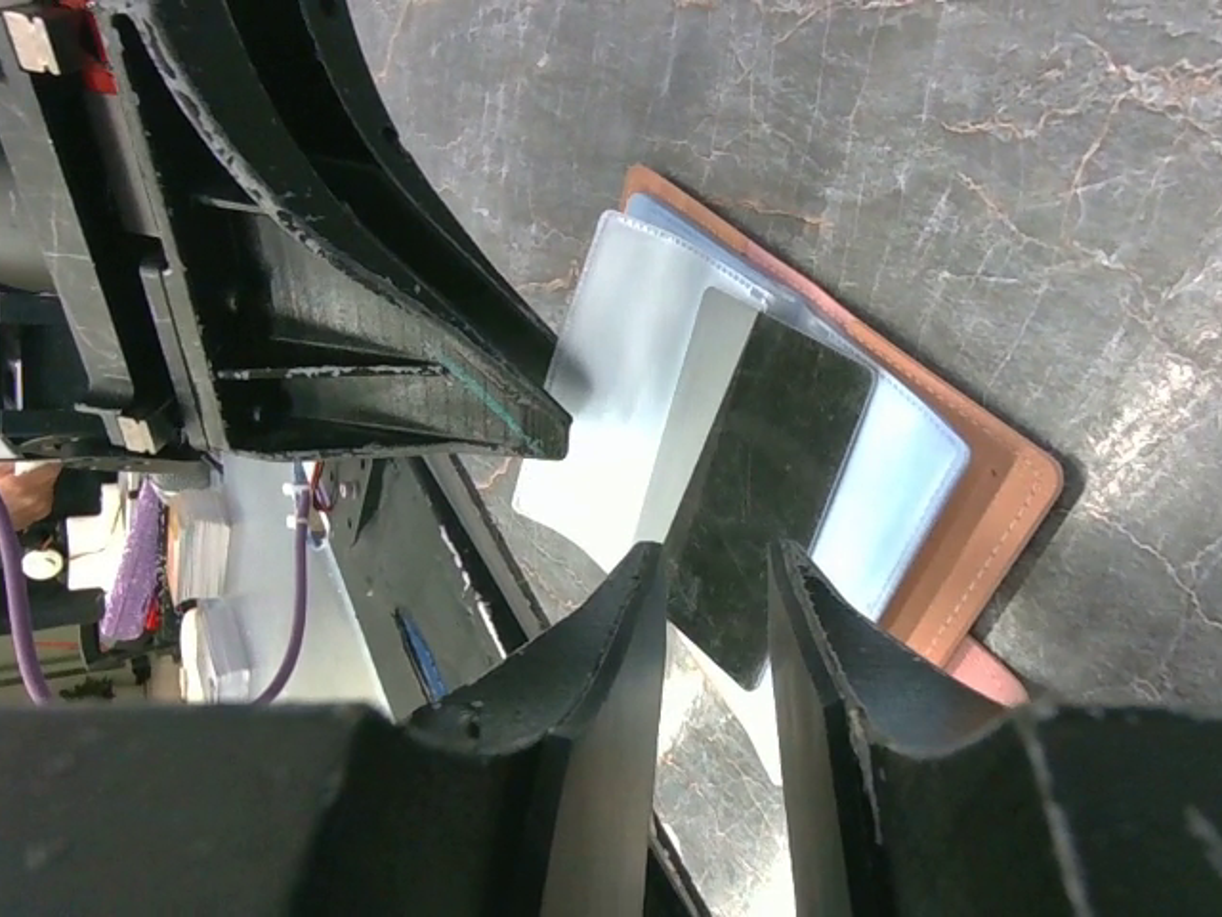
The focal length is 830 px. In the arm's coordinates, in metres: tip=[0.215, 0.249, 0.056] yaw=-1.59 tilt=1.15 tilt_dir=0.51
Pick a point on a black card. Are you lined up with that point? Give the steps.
Black card: at (770, 467)
Spot straight below the gripper: (856, 544)
Offset right in the picture: about -0.024 m
Offset up in the picture: about 0.017 m
Picture right, in the arm's axes = (cos(yaw), sin(yaw)) = (cos(-1.59), sin(-1.59)) = (-0.019, -1.000)
Picture up, in the arm's axes = (-sin(yaw), cos(yaw)) = (1.000, -0.019)
Move = offset right * picture right + offset up * picture up = -0.024 * (-0.019, -1.000) + 0.017 * (1.000, -0.019) = (0.017, 0.024) m
Target = tip + move = (0.215, 0.249) + (0.017, 0.024) = (0.232, 0.273) m
Length of the move = sqrt(0.017^2 + 0.024^2) = 0.029 m
Lined up (within 0.02 m)? 0.029 >= 0.02, so no
